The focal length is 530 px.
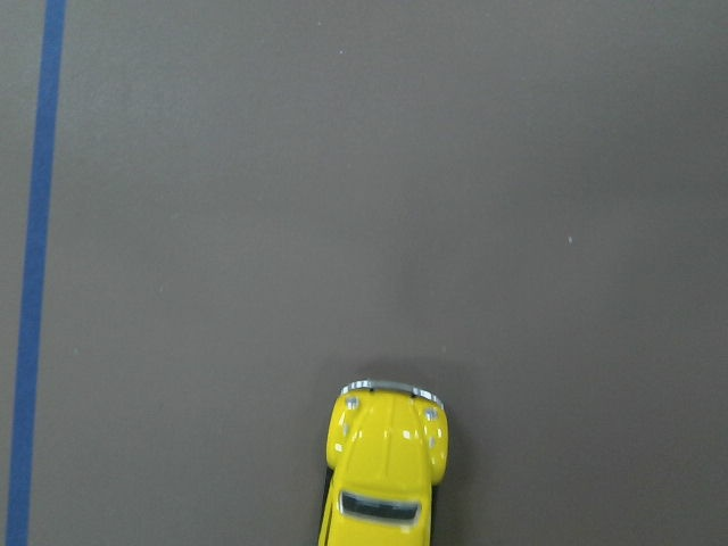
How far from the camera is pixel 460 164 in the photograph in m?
0.237

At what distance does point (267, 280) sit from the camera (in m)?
0.236

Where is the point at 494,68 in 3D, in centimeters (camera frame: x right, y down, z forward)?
(5.9, -9.4, 24.1)

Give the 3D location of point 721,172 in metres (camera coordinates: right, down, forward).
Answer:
(0.157, -0.045, 0.231)

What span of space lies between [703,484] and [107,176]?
0.294m

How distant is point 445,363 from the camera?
22.9 cm

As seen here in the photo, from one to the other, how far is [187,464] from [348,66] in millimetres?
193

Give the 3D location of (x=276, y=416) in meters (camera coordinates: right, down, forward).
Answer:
(-0.038, 0.062, 0.230)

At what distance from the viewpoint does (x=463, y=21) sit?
0.800 feet

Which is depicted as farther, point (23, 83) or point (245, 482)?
point (23, 83)

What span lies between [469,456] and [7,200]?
240mm

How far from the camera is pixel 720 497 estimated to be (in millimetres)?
218

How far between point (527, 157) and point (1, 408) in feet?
0.857

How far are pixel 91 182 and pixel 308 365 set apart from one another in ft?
0.433

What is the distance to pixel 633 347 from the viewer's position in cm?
22.6

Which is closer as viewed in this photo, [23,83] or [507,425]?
[507,425]

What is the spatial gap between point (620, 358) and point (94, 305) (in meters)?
0.233

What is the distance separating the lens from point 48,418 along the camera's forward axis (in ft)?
0.770

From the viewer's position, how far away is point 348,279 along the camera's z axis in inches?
9.24

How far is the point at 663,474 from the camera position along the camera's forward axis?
0.221 m
